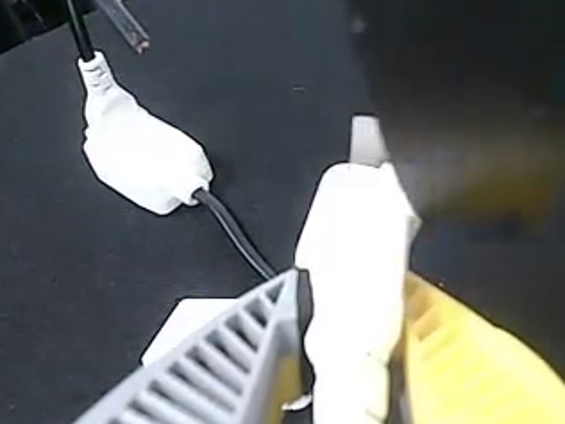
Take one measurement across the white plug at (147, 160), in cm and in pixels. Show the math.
Physical span ≈ 6.1 cm
Opposite edges: (85, 102), (193, 203)
Span in pixels = √((193 - 85)² + (203 - 102)²) = 148 px
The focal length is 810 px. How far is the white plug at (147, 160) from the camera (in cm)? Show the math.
Distance = focal length × physical span / span in pixels = 810 × 6.1 / 148 = 33.4 cm
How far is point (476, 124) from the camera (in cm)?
9.1
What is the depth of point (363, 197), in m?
0.12
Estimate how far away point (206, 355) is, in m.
0.10
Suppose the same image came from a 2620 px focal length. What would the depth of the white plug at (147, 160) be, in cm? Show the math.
Distance = focal length × physical span / span in pixels = 2620 × 6.1 / 148 = 108.0 cm
